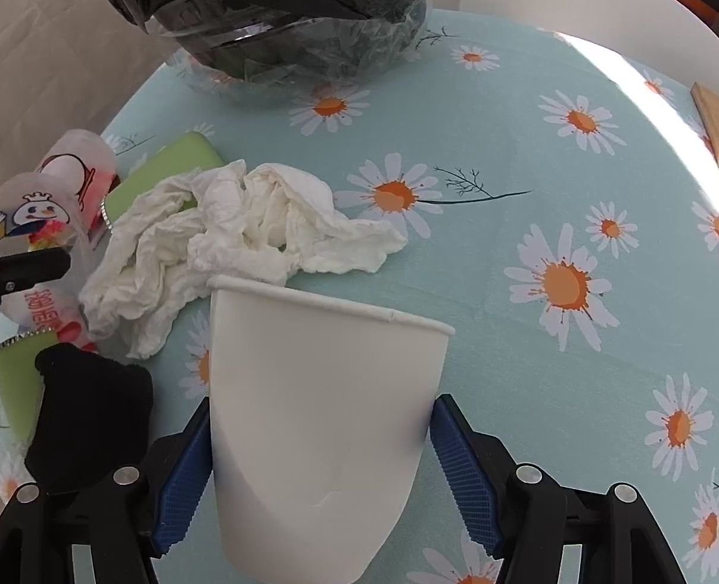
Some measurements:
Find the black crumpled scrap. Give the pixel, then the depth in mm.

(x=85, y=419), 127 mm

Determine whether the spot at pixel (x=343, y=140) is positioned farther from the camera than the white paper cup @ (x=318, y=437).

Yes.

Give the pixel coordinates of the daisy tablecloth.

(x=532, y=390)

